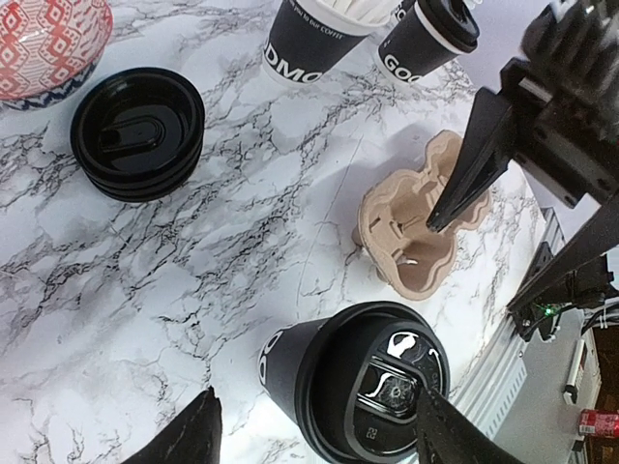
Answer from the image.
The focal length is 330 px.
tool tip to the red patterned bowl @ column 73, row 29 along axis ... 17.3 cm
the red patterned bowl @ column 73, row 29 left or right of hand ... left
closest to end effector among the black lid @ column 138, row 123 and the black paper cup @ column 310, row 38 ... the black lid
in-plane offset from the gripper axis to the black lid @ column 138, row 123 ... left 12.1 cm; up 7.9 cm
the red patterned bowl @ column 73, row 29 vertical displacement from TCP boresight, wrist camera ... up 17.0 cm
